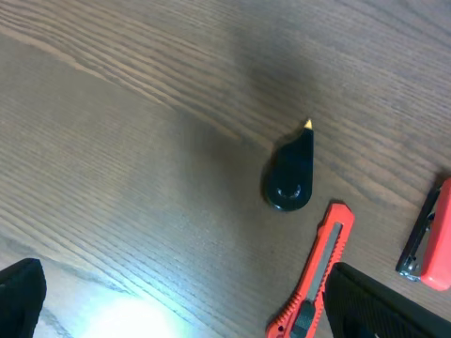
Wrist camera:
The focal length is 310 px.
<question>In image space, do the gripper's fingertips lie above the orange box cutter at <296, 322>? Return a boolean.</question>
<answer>True</answer>
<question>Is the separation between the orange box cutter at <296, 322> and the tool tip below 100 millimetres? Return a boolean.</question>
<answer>False</answer>
